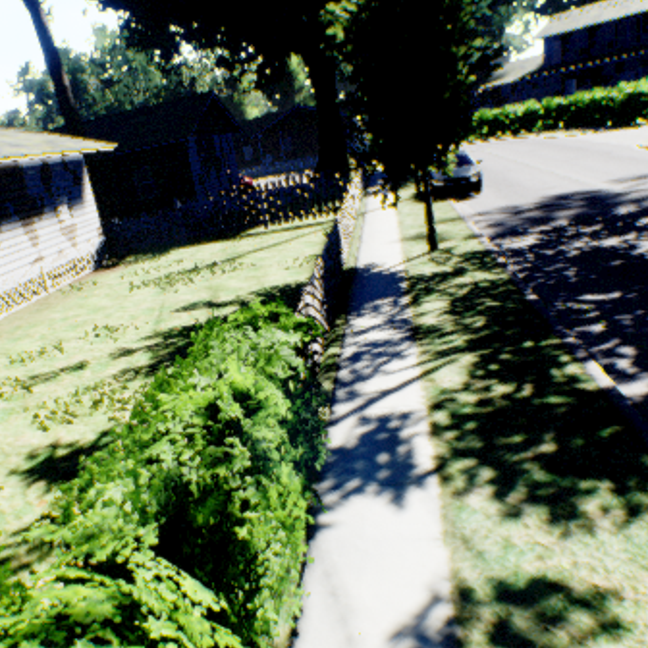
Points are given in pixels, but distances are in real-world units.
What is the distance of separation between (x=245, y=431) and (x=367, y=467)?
2.85 metres

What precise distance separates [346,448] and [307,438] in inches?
45.6

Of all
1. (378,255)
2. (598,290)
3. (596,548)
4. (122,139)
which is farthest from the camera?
(122,139)

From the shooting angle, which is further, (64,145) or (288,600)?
(64,145)

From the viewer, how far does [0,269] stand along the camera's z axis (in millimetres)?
17493

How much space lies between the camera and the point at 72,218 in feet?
73.1

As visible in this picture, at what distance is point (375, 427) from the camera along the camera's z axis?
24.4ft

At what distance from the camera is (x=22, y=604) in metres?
2.80

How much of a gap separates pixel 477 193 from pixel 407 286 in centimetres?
1360

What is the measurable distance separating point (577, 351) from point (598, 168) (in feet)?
66.2

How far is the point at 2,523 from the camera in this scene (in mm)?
6461

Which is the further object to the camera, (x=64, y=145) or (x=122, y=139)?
(x=122, y=139)

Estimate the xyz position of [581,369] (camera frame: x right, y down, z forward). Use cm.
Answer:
(310, 58, 825)

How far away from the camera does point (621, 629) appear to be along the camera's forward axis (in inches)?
169

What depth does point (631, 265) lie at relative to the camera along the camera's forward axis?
12748 millimetres

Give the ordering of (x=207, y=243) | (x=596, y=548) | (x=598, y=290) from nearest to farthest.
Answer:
1. (x=596, y=548)
2. (x=598, y=290)
3. (x=207, y=243)

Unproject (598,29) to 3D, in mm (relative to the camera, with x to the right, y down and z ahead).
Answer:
(25451, -27950, 64850)

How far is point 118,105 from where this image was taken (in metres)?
75.9

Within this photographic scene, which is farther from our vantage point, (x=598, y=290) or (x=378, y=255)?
(x=378, y=255)

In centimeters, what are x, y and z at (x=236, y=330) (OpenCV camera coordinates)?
(-96, 8, 644)

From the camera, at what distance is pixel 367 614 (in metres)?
4.58

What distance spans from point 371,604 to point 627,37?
70965mm

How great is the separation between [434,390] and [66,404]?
5.87m
